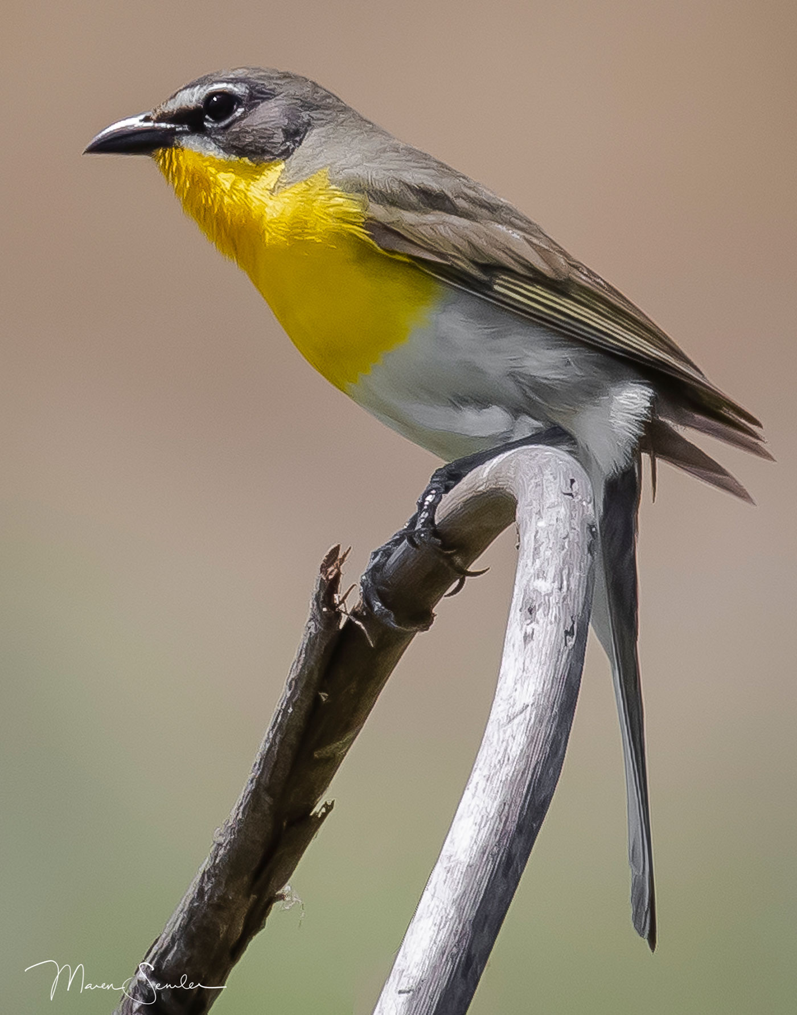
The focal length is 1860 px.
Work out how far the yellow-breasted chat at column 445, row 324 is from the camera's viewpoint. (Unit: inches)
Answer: 11.8
